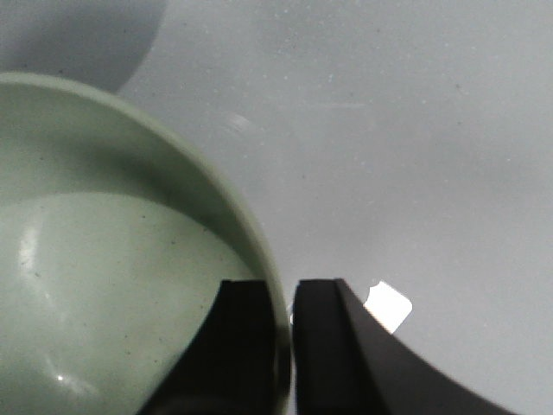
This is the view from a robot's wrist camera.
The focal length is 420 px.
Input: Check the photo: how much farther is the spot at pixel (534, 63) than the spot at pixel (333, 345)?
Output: Just about 5.3 centimetres.
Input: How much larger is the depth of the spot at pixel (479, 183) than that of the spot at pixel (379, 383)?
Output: Roughly 7.7 centimetres farther from the camera.
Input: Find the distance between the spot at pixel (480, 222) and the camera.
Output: Looks like 15.0 centimetres.
